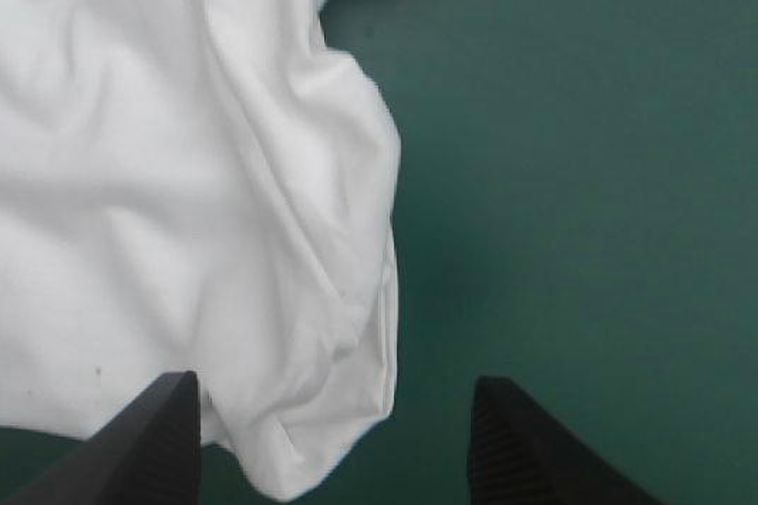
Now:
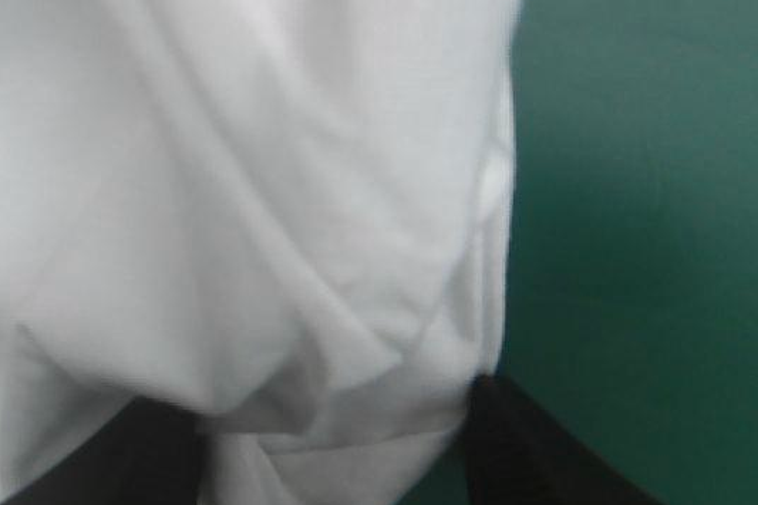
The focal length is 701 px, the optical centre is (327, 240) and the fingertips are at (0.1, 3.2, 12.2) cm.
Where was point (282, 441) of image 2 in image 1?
[293, 416]
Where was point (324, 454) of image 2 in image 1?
[308, 428]
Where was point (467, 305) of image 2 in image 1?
[379, 339]
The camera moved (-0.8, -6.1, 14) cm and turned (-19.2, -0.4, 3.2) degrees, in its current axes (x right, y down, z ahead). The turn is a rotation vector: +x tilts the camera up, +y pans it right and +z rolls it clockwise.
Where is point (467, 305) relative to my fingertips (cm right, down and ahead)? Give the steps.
In image 1: (379, 339)
Lens distortion: small
Corrected for the turn = (379, 339) rotated by (19.2, 0.4, -3.2) degrees = (383, 99)
Parallax in y = 99 - 305 = -206 px
Pixels from centre = 99 - 240 = -141 px
Depth = (focal length × move down - pixels from centre × move ahead) / parallax = (701 × (-6.1) - (-141) × 14) / (-206) = (-4276.1 - (-1974)) / (-206) = -2302.1 / (-206) = 11.2 cm
Right of the camera = (x - centre x) × depth / focal length = (467 - 327) × 11.2 / 701 = 2.2 cm
Down from the camera = (y - centre y) × depth / focal length = (305 - 240) × 11.2 / 701 = 1.0 cm
From the fingertips = (right, down, depth) - fingertips = (2.2, 1.0, 11.2) - (0.1, 3.2, 12.2) = (2.1, -2.2, -1.0) cm
Between the fingers? no
